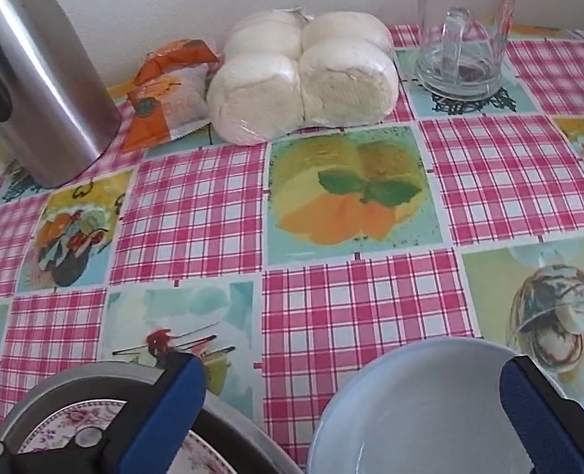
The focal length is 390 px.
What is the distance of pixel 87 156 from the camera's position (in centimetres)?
35.3

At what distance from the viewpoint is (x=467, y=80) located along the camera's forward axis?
11.27 inches

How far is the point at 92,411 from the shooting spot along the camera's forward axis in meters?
0.17

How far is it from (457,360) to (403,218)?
0.12 meters

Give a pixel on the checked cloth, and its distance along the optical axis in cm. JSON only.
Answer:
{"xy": [356, 307], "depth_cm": 22.1}

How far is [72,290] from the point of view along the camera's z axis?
0.27 m

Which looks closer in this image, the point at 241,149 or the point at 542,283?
the point at 542,283

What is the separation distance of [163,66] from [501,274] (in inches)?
14.26

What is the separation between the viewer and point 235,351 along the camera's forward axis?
22.2 cm

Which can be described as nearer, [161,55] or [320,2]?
[161,55]

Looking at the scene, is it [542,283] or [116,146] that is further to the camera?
[116,146]

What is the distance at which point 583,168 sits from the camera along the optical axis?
23.4 cm

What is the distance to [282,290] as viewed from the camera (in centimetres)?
23.9

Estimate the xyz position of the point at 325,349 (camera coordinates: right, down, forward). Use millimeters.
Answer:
(18, 64, 211)

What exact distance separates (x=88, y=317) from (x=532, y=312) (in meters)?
0.30

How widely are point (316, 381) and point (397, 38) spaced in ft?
1.19

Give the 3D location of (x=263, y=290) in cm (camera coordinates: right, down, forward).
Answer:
(-1.8, 3.4, 24.1)

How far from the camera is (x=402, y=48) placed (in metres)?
0.36
